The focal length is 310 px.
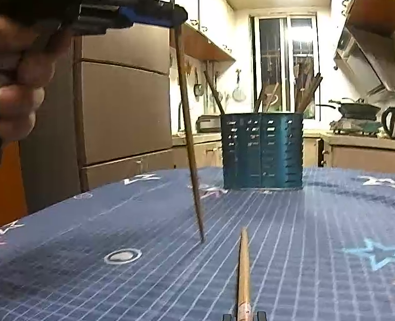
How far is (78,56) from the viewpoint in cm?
92.4

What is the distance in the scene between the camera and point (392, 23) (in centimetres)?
172.1

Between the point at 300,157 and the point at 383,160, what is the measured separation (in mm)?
1207

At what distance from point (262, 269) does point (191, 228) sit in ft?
0.436

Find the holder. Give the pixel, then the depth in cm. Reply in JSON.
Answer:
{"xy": [262, 152], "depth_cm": 53.5}

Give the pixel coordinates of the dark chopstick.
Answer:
(186, 125)

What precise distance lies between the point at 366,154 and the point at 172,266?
1538 mm

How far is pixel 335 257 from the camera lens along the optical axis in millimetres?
233

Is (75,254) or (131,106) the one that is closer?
(75,254)

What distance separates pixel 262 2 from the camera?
10.513ft

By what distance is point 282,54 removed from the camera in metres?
3.467

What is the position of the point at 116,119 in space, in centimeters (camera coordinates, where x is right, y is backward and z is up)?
(-28.5, -107.5, 15.2)

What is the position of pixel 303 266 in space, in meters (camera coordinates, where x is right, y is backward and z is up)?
(0.082, -0.222, -0.081)

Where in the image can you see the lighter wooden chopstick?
[243,291]

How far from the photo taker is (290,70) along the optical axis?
3.475 m

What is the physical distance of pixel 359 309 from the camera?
0.153 m

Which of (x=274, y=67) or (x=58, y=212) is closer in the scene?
(x=58, y=212)

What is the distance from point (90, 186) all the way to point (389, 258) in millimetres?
899

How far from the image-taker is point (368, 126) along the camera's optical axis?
1.929 m

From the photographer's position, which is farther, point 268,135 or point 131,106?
point 131,106
